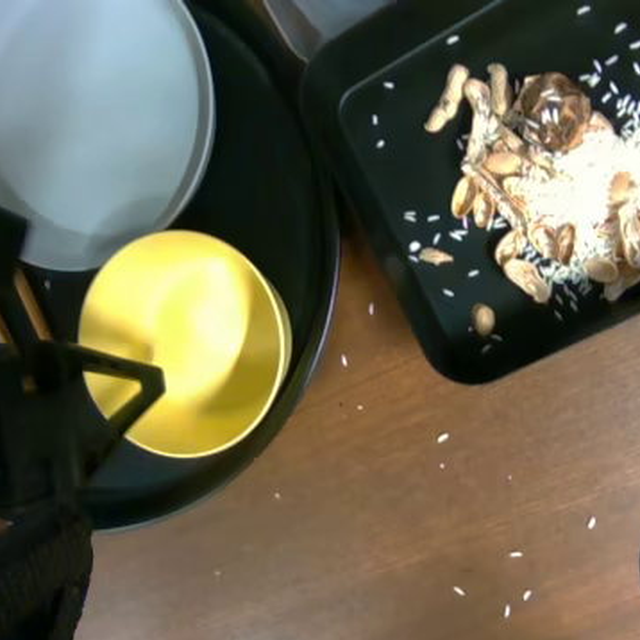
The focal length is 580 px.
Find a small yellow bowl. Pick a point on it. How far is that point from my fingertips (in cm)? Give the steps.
Where the fingertips would meet: at (362, 533), depth ≈ 9.5 cm
Small yellow bowl: at (183, 310), depth ≈ 34.6 cm
Forward = object depth − fingertip depth = 34.6 − 9.5 = 25.1 cm
Right of the fingertips ≈ -10.7 cm
Down from the fingertips ≈ -4.1 cm
Straight-line distance = √(forward² + right² + down²) = √(25.1² + (-10.7)² + (-4.1)²) = 27.6 cm
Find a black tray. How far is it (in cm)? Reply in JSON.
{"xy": [530, 34], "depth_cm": 30.5}
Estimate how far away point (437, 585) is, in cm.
33.6
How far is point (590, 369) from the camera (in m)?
0.311
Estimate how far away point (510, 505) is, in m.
0.325
